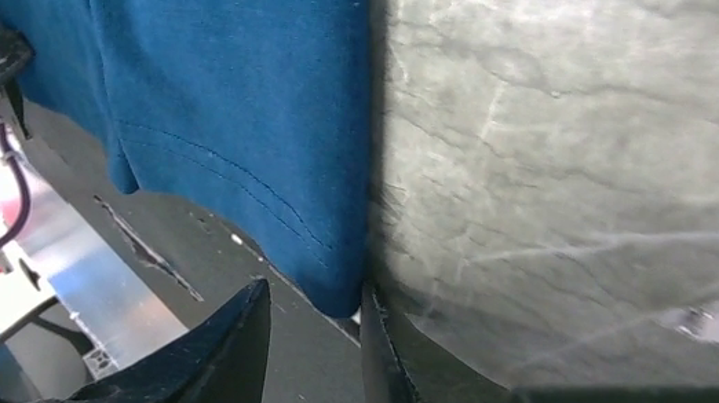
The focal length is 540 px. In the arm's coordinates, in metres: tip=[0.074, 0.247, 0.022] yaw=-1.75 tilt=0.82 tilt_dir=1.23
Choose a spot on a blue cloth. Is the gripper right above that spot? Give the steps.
Blue cloth: pixel (194, 28)
Spot straight below the gripper: (314, 292)
Offset right in the image ≈ -0.043 m
Offset up in the image ≈ 0.060 m
Image right, in the arm's axes = (cos(yaw), sin(yaw)) = (cos(-1.75), sin(-1.75)) = (-0.178, -0.984)
Image up, in the arm's axes = (-sin(yaw), cos(yaw)) = (0.984, -0.178)
Move = offset right × image right + offset up × image up = -0.043 × (-0.178, -0.984) + 0.060 × (0.984, -0.178) = (0.067, 0.032) m
New position = tip + move = (0.074, 0.247) + (0.067, 0.032) = (0.141, 0.279) m
Length of the move = √(0.067² + 0.032²) = 0.074 m
Lined up (within 0.02 m)? 0.074 ≥ 0.02, so no
